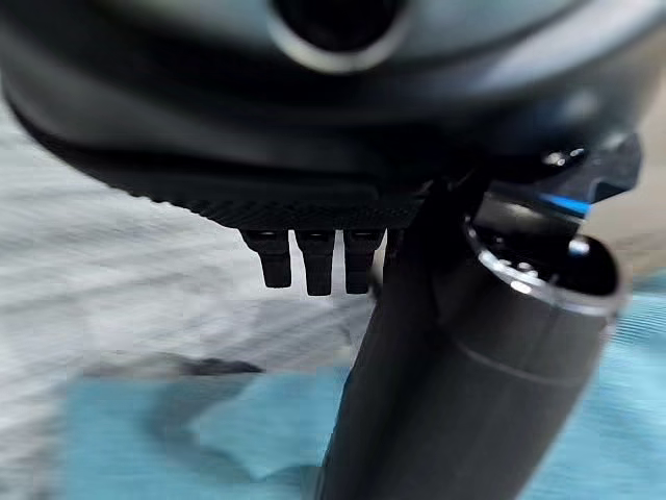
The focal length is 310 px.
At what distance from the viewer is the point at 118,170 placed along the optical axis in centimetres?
6.1

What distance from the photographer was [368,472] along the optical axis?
75mm

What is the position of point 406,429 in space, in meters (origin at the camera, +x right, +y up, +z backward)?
(0.012, -0.035, -0.066)

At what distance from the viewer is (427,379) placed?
0.061 meters

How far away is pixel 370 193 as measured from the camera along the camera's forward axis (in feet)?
0.230

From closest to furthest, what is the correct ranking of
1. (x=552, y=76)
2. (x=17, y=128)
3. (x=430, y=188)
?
1. (x=552, y=76)
2. (x=430, y=188)
3. (x=17, y=128)

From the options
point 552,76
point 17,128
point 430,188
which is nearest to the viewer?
point 552,76

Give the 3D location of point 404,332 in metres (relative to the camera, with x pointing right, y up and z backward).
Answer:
(0.012, -0.014, -0.065)

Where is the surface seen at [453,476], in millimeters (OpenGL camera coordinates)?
(21, -44, -64)

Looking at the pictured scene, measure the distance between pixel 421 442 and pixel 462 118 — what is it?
62 millimetres

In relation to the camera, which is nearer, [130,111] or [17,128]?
[130,111]

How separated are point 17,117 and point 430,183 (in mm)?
80

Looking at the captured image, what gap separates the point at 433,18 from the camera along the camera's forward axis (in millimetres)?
41

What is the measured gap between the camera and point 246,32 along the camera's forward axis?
4.3 centimetres

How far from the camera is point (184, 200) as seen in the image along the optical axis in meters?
0.071

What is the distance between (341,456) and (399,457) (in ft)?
0.074

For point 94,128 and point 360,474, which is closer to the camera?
point 94,128

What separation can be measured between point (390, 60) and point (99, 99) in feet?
0.150

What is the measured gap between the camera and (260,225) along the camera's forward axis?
91mm

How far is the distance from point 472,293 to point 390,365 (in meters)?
0.025

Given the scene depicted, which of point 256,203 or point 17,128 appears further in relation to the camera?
point 17,128

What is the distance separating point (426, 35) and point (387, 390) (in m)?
0.064

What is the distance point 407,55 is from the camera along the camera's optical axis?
4.4cm
